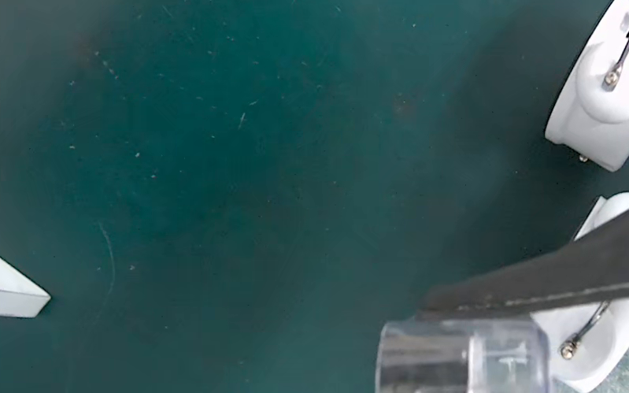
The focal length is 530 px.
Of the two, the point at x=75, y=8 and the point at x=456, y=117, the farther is the point at x=75, y=8.
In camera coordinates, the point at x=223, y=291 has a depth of 32.0 centimeters.
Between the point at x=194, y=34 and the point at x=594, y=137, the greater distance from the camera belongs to the point at x=194, y=34.
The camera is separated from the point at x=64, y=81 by 36.3 centimeters.
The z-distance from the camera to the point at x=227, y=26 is 35.4 centimeters.
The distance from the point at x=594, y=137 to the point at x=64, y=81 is 30.0 centimeters.
